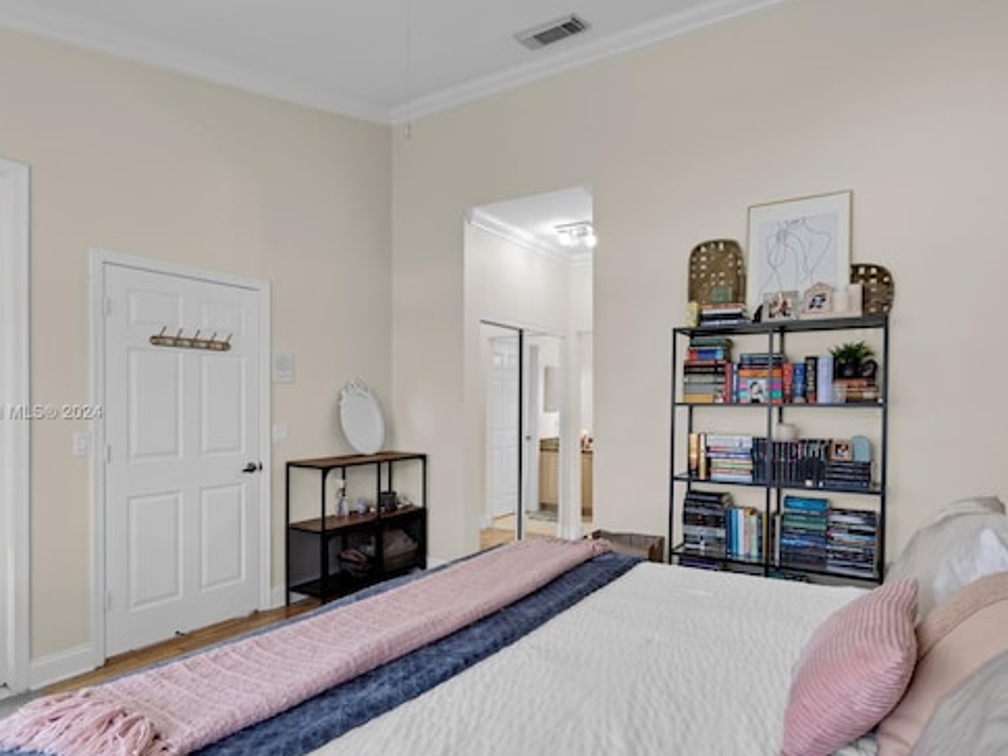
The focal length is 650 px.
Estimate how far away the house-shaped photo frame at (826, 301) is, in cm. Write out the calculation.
Opposite edges: (798, 299), (849, 299)
Physical size ≈ 23.5 cm
Size in the image = 849 − 798 = 51 px
Distance from the camera = focal length × physical size ÷ size in the image = 650 × 23.5 ÷ 51 = 299.5 cm
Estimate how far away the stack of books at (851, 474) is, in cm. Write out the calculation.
Opposite edges: (824, 474), (872, 477)
Physical size ≈ 21.6 cm
Size in the image = √((872 − 824)² + (477 − 474)²) = 48 px
Distance from the camera = focal length × physical size ÷ size in the image = 650 × 21.6 ÷ 48 = 292.5 cm
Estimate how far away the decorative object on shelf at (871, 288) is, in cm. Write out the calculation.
Opposite edges: (872, 263), (872, 315)
Physical size ≈ 24.0 cm
Size in the image = 315 − 263 = 52 px
Distance from the camera = focal length × physical size ÷ size in the image = 650 × 24.0 ÷ 52 = 300.0 cm
